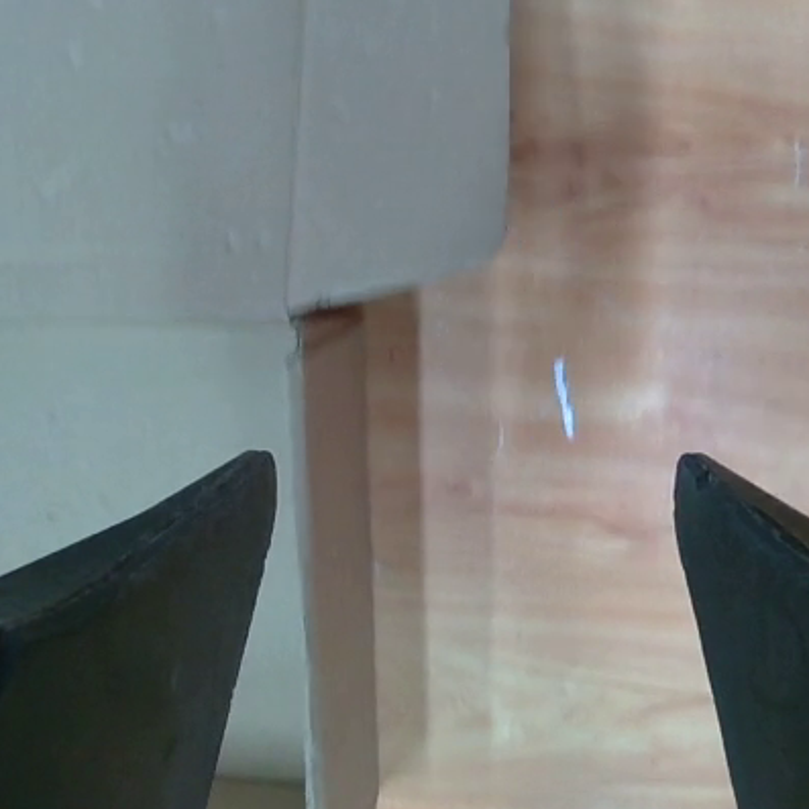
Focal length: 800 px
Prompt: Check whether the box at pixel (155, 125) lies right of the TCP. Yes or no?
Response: no

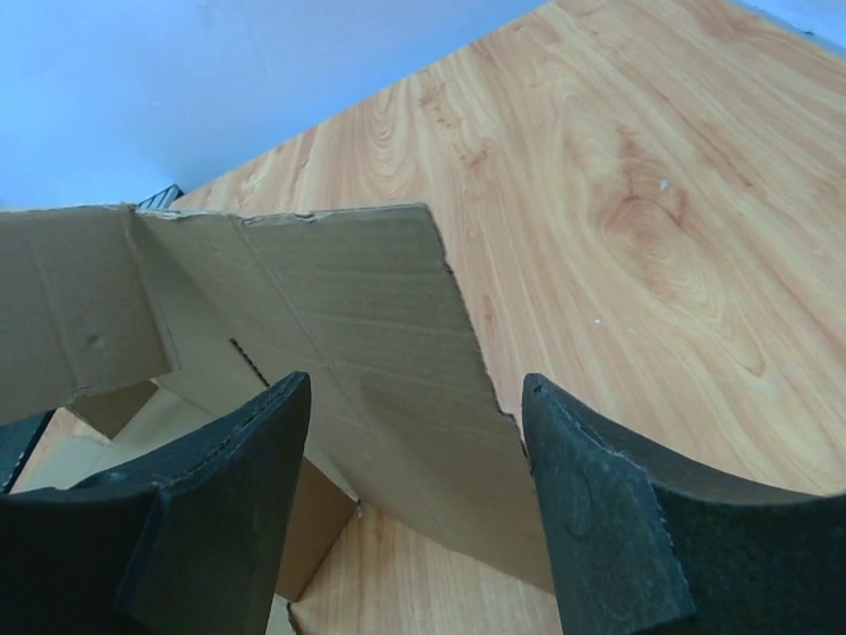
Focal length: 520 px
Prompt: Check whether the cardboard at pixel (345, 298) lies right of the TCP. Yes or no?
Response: no

